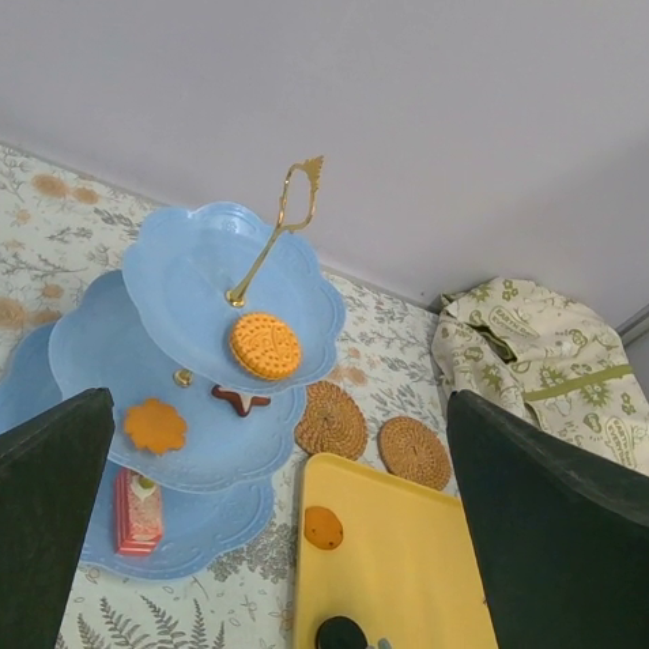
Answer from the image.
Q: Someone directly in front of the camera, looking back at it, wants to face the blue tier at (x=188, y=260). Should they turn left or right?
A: right
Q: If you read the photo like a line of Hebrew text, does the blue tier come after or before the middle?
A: after
